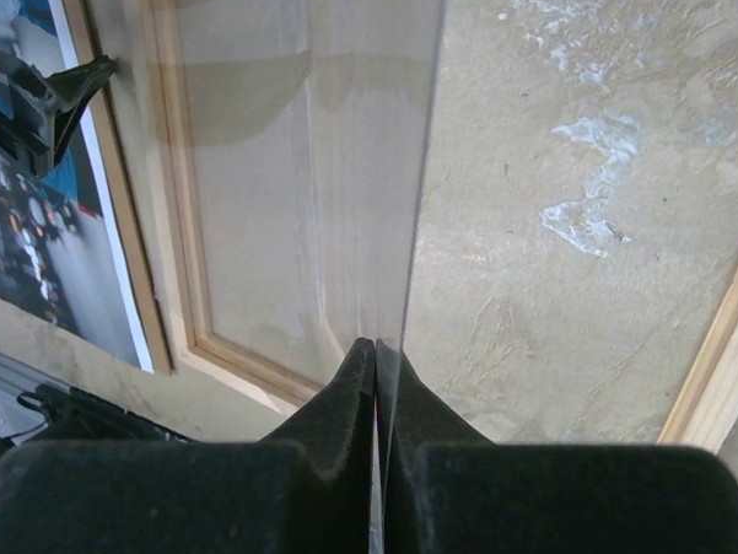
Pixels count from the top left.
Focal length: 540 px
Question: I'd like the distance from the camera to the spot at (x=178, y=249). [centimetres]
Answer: Roughly 37.9 cm.

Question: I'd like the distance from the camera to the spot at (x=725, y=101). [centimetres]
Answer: Roughly 18.2 cm.

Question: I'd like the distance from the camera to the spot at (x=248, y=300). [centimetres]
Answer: Roughly 36.6 cm.

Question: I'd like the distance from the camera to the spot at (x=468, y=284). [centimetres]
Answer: Roughly 26.8 cm.

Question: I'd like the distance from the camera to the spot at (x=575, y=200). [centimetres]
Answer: Roughly 22.3 cm.

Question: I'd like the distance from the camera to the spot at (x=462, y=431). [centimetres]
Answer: Roughly 8.2 cm.

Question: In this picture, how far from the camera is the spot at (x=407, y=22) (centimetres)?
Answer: Roughly 23.1 cm.

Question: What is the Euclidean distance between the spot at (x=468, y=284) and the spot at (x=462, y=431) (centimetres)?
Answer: Roughly 19.0 cm.

